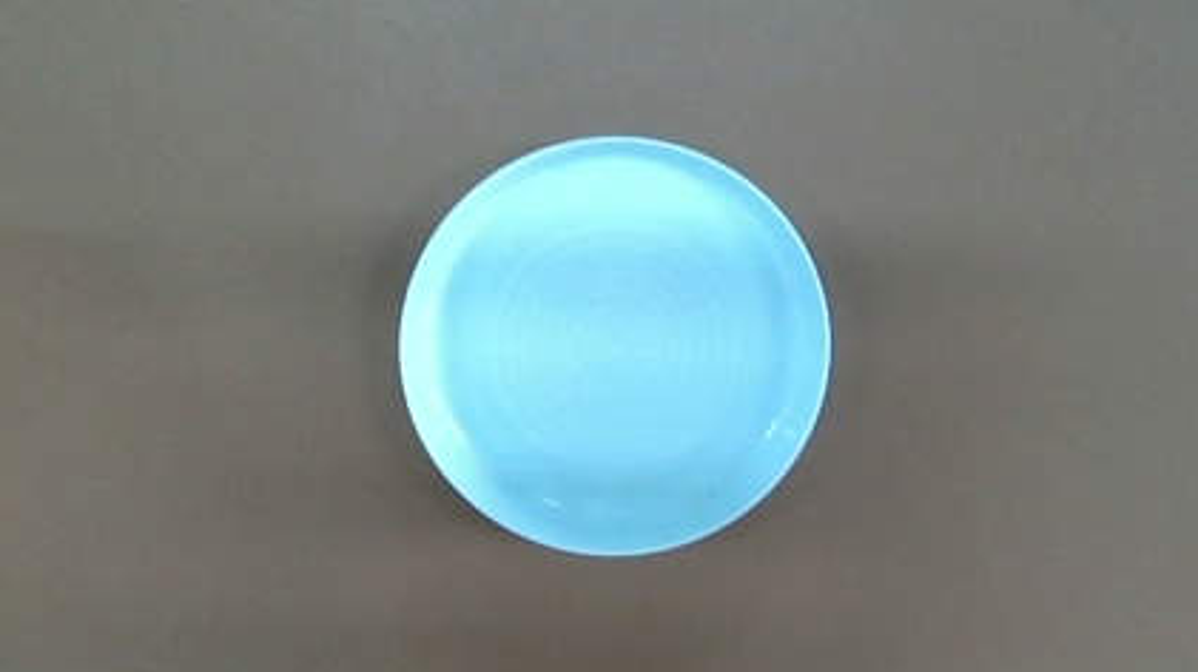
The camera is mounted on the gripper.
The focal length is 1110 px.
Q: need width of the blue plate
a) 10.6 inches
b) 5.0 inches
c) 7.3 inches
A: c) 7.3 inches
